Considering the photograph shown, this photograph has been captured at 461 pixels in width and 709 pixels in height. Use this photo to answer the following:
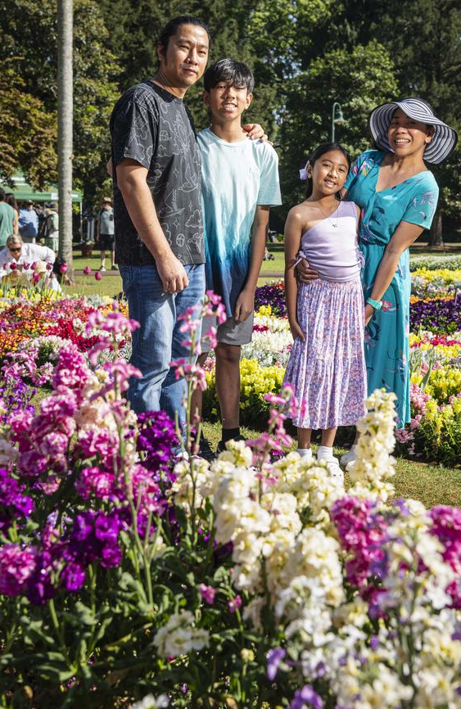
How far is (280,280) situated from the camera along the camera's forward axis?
14860mm

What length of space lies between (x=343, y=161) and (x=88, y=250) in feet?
77.3

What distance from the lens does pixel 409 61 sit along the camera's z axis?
36.5 metres

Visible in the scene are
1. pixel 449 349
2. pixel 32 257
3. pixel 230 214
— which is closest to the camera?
pixel 230 214

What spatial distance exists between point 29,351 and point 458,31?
3762cm

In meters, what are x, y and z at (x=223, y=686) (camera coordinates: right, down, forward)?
(-0.02, 0.82, 1.92)

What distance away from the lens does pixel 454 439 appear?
4.74 m

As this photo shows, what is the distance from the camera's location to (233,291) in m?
4.05

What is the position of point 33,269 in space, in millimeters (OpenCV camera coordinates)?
(-2700, -1165, 10653)

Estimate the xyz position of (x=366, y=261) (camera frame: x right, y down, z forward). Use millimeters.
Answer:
(732, -500, 4161)

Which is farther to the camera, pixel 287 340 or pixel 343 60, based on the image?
pixel 343 60

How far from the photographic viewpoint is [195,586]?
1.78 meters

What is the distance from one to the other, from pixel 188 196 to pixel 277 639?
2.22 m

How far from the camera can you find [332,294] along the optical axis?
4.02m

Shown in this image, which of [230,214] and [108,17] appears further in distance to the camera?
[108,17]

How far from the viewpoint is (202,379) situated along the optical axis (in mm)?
1988

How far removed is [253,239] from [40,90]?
23.0 meters

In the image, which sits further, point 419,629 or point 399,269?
point 399,269

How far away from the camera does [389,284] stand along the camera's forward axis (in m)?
4.13

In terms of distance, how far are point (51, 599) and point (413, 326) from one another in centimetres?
766

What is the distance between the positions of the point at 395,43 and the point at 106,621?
38807mm

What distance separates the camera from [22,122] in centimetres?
2042

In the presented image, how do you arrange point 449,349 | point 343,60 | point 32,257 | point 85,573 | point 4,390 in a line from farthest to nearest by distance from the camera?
point 343,60
point 32,257
point 449,349
point 4,390
point 85,573
